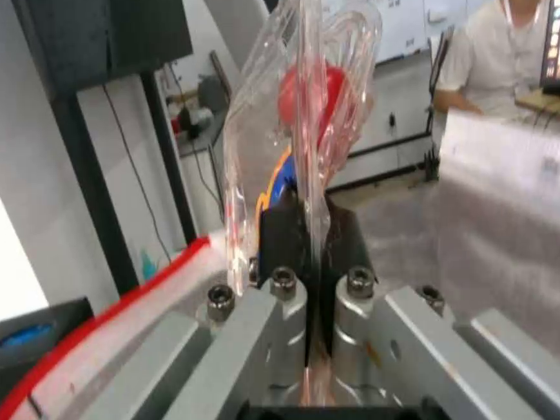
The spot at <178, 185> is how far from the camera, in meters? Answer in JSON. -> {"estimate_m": 1.306}
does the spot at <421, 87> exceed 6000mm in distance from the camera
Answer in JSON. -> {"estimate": false}
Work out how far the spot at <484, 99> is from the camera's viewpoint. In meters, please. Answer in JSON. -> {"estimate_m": 1.907}
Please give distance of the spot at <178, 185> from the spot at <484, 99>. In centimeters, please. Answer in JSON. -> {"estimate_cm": 183.6}
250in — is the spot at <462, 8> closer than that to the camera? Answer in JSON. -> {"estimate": true}
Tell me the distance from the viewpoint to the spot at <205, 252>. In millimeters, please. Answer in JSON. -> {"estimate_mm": 252}
